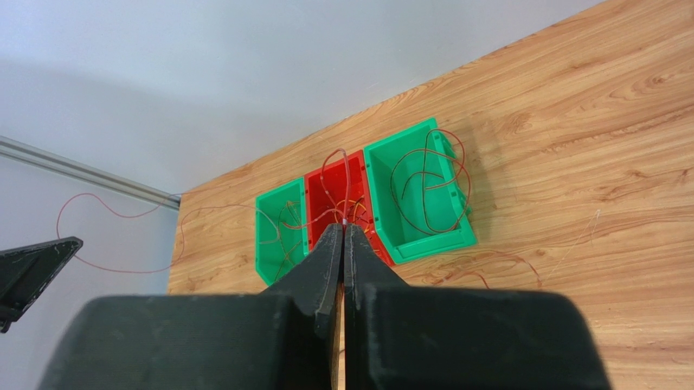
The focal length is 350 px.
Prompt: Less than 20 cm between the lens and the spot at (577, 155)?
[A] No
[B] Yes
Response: [A] No

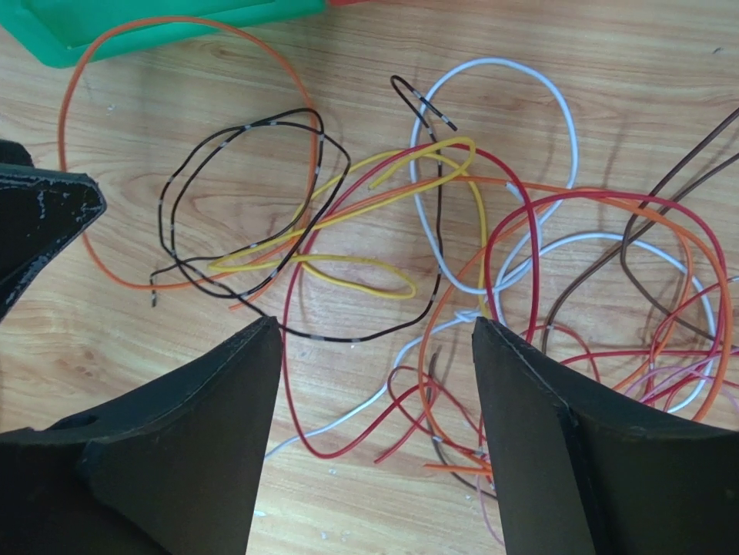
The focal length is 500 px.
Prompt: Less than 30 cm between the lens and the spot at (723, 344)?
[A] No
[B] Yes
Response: [B] Yes

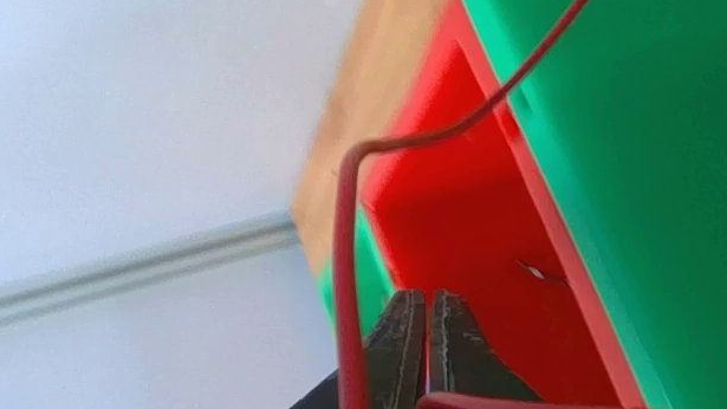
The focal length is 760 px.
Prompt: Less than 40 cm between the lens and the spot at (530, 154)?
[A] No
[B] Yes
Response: [B] Yes

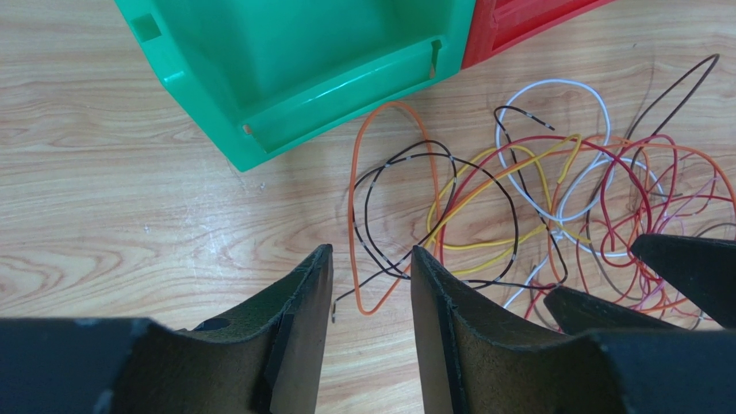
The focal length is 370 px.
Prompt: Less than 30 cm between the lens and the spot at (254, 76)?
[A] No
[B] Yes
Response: [B] Yes

